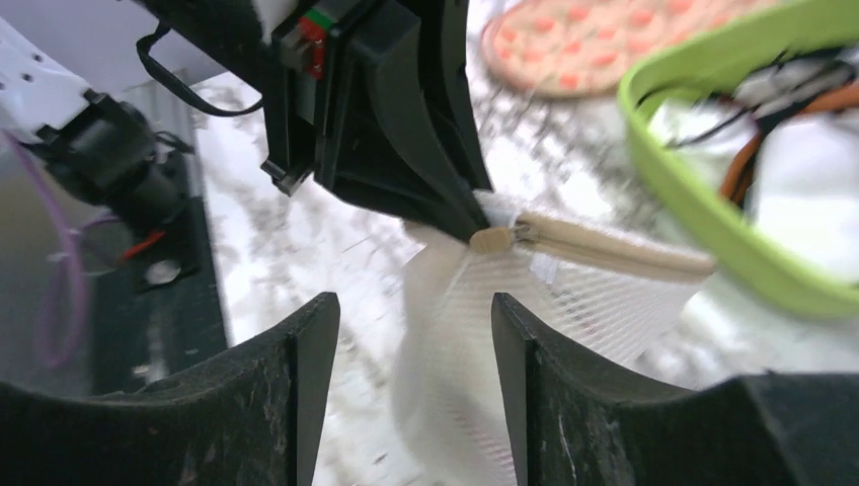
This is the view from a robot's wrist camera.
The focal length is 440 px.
<question>State whether the laundry bag at (604, 282) appears left or right of the gripper.</question>
<answer>Right</answer>
<question>Tell me the distance from the viewpoint to the laundry bag at (604, 282). Measure in millimetres. A rough figure will do.</question>
<answer>173 millimetres</answer>
